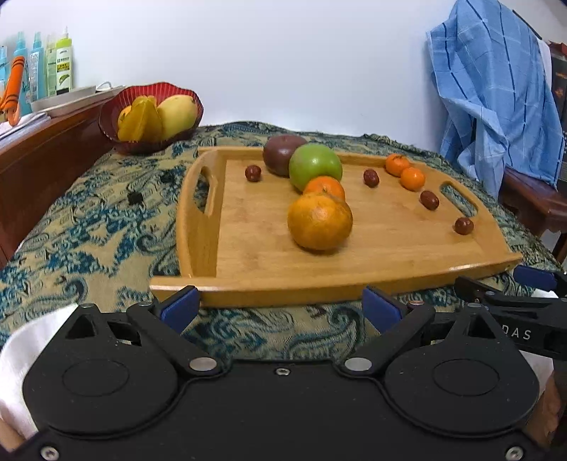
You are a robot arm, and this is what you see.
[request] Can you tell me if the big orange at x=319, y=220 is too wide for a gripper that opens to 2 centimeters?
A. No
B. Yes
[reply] B.
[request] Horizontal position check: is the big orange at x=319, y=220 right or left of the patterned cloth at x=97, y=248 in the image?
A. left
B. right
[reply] B.
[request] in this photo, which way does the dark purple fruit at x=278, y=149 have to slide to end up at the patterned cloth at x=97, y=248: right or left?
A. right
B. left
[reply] B.
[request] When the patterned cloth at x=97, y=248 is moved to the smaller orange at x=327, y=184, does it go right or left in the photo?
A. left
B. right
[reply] B.
